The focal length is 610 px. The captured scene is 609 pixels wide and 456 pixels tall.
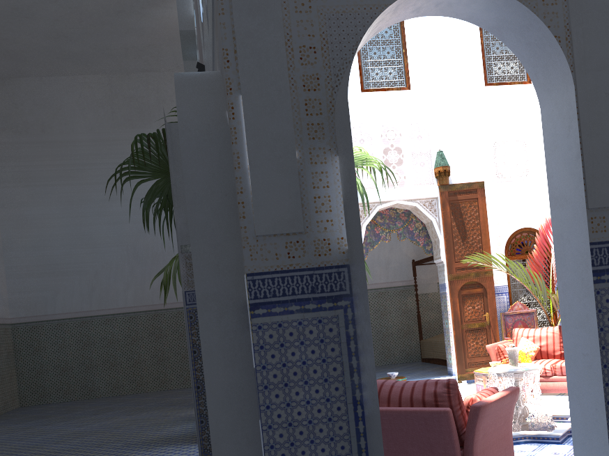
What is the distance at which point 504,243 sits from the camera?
26.0ft

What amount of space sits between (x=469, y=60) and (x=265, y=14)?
22.7ft

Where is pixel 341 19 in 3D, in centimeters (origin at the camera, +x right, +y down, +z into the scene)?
(11, -60, 191)

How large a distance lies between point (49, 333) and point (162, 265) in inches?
82.2

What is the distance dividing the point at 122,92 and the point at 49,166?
1.68 m

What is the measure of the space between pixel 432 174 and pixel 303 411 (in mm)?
6538

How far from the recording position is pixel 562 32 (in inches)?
79.3

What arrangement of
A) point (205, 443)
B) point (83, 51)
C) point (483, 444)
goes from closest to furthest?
point (483, 444)
point (205, 443)
point (83, 51)

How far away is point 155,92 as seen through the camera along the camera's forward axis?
10.4 meters

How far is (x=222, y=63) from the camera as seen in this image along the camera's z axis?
6.27ft

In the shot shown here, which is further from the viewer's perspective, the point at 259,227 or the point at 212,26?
the point at 212,26

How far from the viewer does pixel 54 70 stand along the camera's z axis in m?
10.0

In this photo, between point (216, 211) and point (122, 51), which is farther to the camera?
point (122, 51)

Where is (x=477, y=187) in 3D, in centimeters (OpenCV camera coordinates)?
(218, -49, 787)

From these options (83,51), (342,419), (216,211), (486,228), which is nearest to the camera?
(342,419)

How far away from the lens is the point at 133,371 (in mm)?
9636

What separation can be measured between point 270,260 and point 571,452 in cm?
305

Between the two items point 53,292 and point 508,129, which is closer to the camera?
point 508,129

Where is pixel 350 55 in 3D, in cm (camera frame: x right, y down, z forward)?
(13, -50, 190)

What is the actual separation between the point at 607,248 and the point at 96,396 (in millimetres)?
9080

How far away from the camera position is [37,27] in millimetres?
8678

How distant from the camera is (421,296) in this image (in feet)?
34.6

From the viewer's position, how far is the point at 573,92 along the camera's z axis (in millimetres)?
1795
